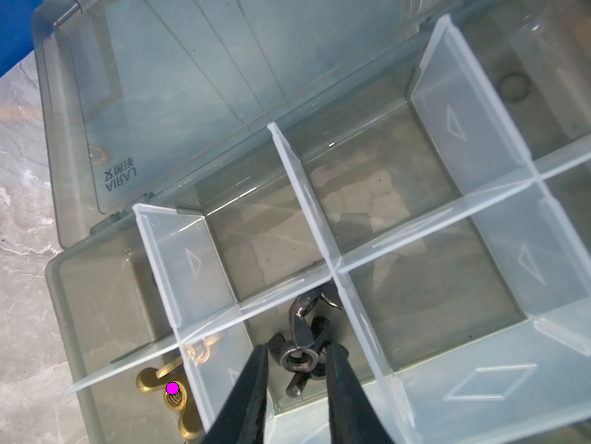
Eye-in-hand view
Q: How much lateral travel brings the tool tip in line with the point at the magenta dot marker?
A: The lateral move that lines the hand up with the point at the magenta dot marker is 7.7 cm to the left.
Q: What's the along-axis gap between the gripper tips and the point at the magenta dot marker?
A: Measured along the approach axis, the fingertips are short of the point at the magenta dot marker by 3.3 cm.
